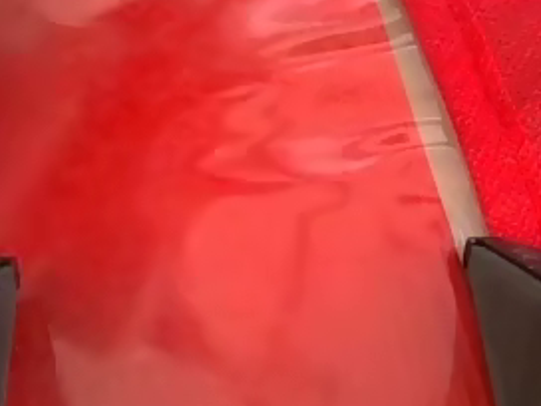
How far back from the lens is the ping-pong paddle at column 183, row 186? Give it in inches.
5.2 inches
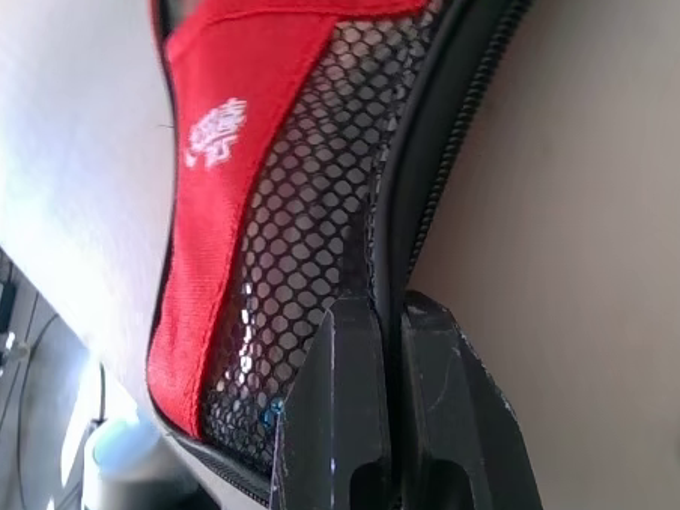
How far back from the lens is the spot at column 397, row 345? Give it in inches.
4.2 inches
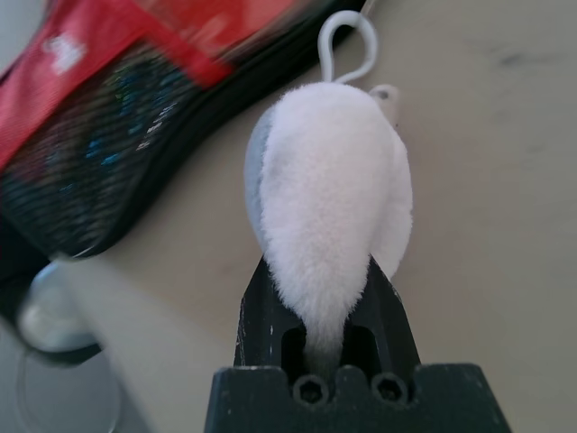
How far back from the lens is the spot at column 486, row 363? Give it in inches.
5.2 inches
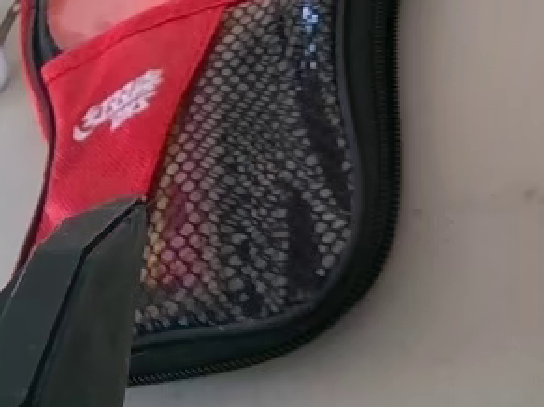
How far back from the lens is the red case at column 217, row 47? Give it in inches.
8.7 inches
